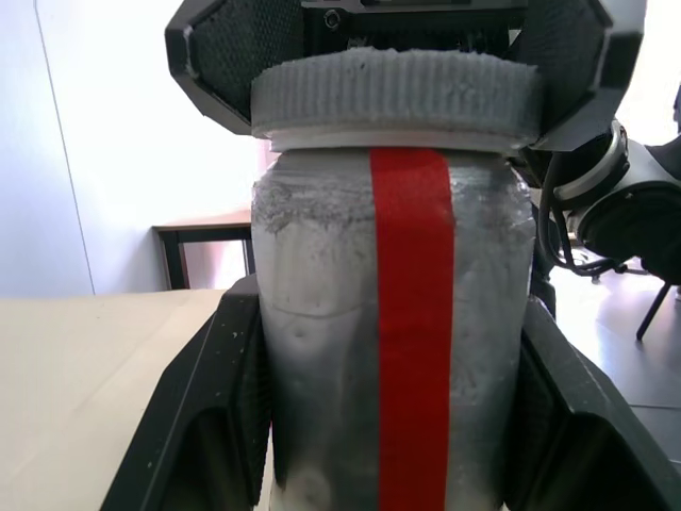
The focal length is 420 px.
1. Calculate the distance from point (284, 398) to the ribbed lid @ (393, 95). Measure in centimetres. A rough figure will do. Return JSON.
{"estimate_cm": 5}
2. Calculate the distance from point (256, 388) to point (519, 101). Measure in centimetres. A rough figure will do. Return JSON.
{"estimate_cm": 6}
3. Calculate the distance from point (383, 155) to point (385, 407). Measure in centimetres. A rough figure will do. Return JSON.
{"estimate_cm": 4}
4. Calculate the distance from point (512, 407) to point (385, 409). Measure in centimetres. A rough figure will do. Return JSON.
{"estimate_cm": 2}
5. Tell me how far into the scene the ribbed lid @ (393, 95) sits, measured from the camera. Measure in centimetres. A rough figure will do. Return JSON.
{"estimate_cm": 6}
